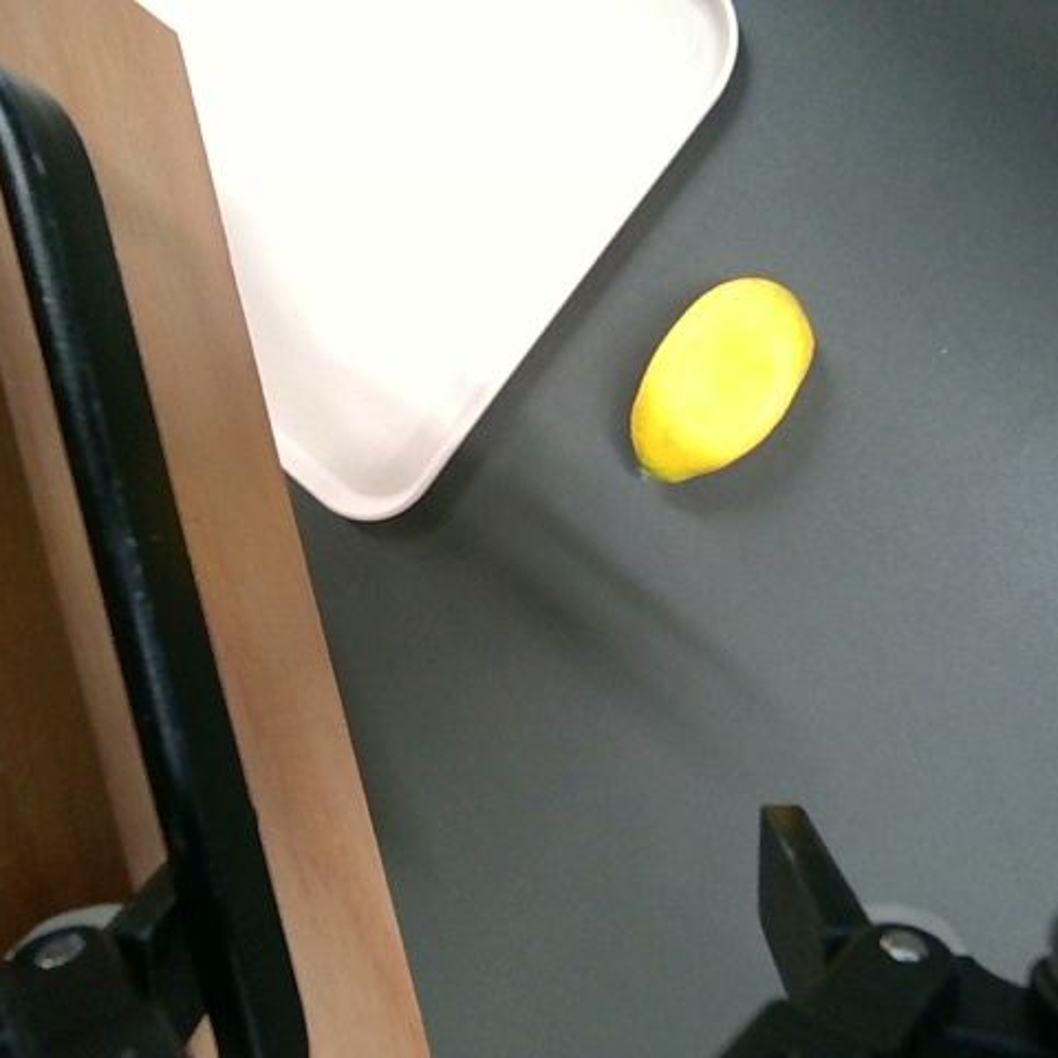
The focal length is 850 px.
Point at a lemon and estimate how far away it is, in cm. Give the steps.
Location: (721, 380)
Edges: (661, 481), (779, 285)
Size in pixels = sqrt((779 - 661)^2 + (481 - 285)^2) = 229 px
Actual size: about 8.6 cm
Depth = focal length * actual size / size in pixels = 850 * 8.6 / 229 = 31.9 cm
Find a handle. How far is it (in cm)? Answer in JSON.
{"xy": [126, 552], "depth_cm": 10.8}
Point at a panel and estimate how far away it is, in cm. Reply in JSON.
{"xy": [270, 574], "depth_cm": 18.9}
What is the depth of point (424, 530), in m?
0.388
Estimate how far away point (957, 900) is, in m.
0.355
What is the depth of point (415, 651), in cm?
39.5
